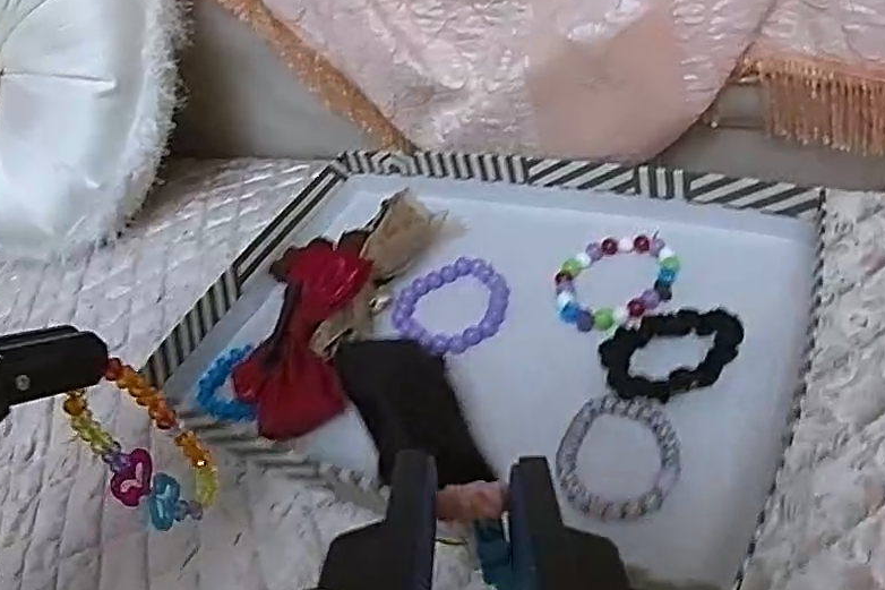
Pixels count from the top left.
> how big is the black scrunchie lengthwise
67 mm.
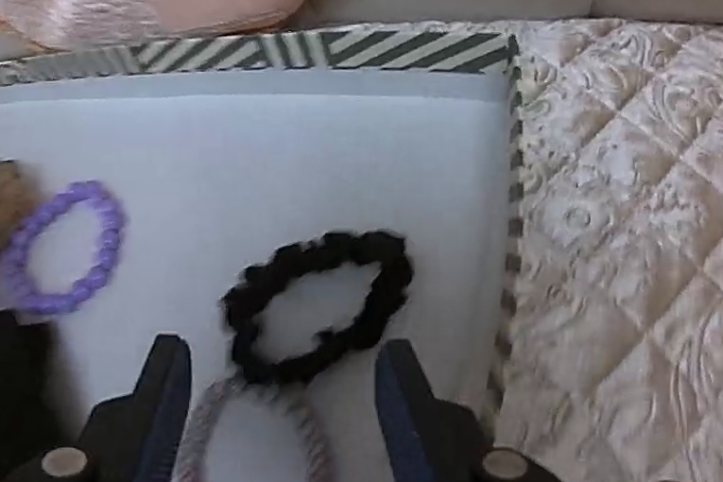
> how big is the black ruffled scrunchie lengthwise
68 mm.
